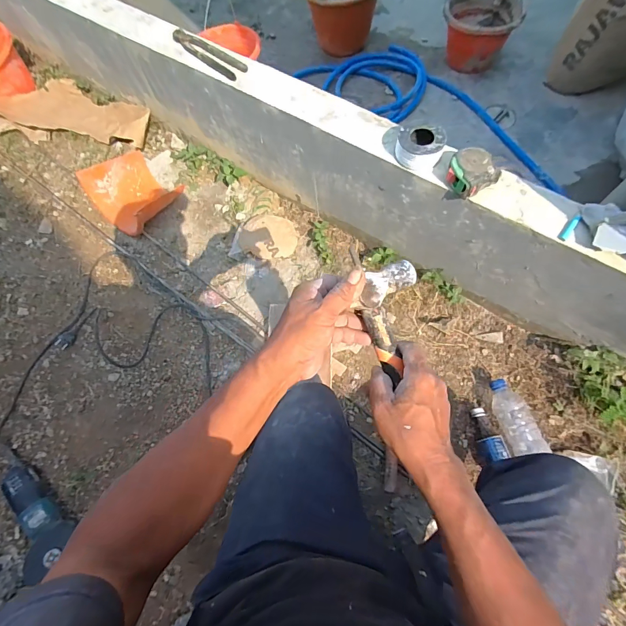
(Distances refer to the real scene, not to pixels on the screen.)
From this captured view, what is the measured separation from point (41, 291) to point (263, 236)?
62.7 cm

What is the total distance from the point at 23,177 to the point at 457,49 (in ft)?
4.714

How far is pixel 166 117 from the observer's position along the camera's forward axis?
109.3cm

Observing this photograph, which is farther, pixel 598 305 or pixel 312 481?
pixel 598 305

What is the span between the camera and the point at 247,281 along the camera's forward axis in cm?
98.6

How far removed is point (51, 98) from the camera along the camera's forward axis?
1.214 meters

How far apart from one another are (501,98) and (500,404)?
1003 millimetres

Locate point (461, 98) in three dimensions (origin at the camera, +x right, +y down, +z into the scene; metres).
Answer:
(0.487, -0.703, 1.191)

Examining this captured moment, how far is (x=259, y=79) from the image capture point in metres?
0.791

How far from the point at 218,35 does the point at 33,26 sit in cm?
56.1

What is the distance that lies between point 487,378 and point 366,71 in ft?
3.615

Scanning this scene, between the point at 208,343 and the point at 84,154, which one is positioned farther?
the point at 84,154

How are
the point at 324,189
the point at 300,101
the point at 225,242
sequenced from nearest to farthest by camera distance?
the point at 300,101 < the point at 324,189 < the point at 225,242

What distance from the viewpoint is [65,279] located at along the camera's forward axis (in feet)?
3.327

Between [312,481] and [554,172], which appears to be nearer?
[312,481]

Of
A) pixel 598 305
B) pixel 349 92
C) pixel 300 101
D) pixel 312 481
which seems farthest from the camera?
pixel 349 92

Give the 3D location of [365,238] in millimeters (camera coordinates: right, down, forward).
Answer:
(140, -198, 971)

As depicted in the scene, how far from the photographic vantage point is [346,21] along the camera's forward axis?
3.875ft

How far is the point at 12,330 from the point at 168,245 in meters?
0.455

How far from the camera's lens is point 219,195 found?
3.623 ft

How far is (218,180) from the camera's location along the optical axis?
1.114 meters

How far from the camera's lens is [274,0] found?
1506 mm

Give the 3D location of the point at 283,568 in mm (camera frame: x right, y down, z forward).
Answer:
(-35, 310, 440)
